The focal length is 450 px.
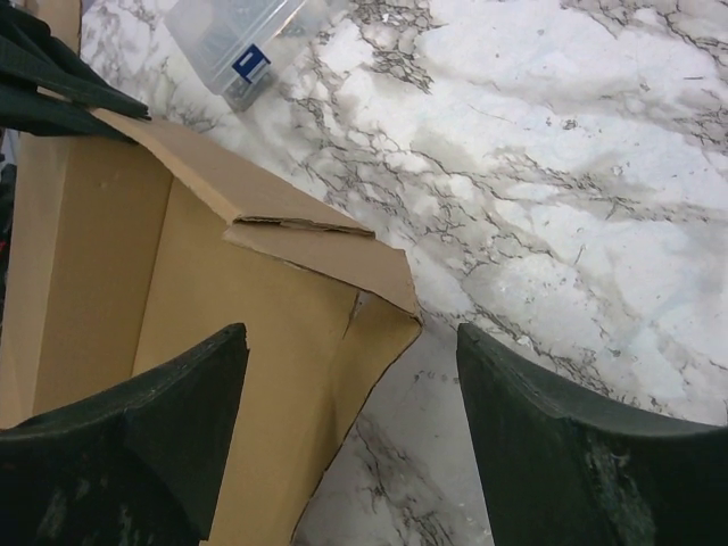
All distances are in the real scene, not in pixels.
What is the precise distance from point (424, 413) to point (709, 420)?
139mm

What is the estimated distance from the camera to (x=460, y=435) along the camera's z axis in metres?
0.252

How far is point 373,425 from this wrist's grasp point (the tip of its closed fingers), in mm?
147

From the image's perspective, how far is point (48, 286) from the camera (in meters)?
0.285

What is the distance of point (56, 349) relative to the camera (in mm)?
299

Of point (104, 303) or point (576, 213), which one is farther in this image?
point (104, 303)

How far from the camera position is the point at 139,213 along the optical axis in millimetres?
302

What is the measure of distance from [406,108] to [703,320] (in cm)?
22.8

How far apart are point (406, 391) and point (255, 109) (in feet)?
0.945

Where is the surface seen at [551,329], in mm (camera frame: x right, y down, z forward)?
(101, 29, 245)

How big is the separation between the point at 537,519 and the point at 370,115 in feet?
1.031

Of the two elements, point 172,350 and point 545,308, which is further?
point 172,350

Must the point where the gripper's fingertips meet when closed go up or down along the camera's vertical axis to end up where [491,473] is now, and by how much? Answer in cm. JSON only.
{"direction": "down", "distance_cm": 2.8}

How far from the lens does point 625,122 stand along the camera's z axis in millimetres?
255

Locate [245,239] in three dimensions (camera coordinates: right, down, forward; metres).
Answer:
(-0.036, -0.011, 0.131)

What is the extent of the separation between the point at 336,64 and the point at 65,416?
1.184ft

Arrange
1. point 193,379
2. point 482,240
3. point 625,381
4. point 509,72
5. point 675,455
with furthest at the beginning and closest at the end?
point 509,72 → point 482,240 → point 625,381 → point 193,379 → point 675,455

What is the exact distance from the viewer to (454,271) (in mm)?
279

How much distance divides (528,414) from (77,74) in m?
0.277

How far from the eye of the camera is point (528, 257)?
0.260 metres

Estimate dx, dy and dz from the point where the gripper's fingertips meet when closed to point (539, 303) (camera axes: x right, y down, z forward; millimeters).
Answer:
(103, -4, 102)

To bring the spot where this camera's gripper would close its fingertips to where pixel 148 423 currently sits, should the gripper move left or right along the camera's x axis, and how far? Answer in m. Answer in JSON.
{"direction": "left", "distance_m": 0.035}

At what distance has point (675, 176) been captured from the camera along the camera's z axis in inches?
9.29

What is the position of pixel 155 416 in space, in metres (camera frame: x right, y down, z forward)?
(-0.040, 0.027, 0.084)

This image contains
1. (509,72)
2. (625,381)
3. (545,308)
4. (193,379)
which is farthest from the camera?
(509,72)

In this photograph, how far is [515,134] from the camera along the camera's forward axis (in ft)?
0.930

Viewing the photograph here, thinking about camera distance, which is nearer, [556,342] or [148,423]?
[148,423]
